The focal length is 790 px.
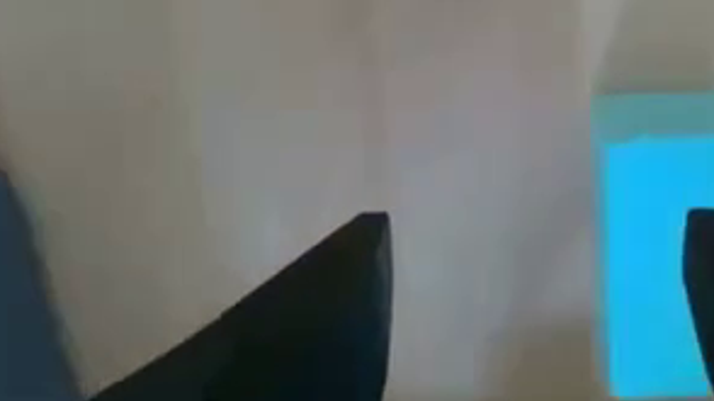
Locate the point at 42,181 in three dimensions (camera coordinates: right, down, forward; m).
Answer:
(-0.078, -0.006, 0.211)

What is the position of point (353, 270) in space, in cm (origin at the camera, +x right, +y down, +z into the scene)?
(0.0, 0.7, 8.6)

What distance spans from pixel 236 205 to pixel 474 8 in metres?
0.078

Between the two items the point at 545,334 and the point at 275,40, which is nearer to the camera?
the point at 275,40

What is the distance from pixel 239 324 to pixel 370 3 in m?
0.115

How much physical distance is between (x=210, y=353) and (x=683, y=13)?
0.449 ft

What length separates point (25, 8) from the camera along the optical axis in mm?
192

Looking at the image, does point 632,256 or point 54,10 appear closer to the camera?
point 632,256

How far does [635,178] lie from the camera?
0.507 feet

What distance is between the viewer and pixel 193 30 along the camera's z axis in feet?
0.613

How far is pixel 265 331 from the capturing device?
0.241 feet

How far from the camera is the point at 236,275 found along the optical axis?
213mm

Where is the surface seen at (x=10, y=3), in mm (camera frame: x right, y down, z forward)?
(-80, -46, 192)

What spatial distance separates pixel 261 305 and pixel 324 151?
116 mm

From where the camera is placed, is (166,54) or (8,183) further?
(8,183)

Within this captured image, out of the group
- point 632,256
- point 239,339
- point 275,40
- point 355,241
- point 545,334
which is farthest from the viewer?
point 545,334

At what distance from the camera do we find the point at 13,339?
208 mm

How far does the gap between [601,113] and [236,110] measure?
0.086m

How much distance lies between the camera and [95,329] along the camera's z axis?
0.749ft

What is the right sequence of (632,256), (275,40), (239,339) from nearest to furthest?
1. (239,339)
2. (632,256)
3. (275,40)

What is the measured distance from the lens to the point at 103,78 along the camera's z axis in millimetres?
196

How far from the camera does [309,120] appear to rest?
191mm
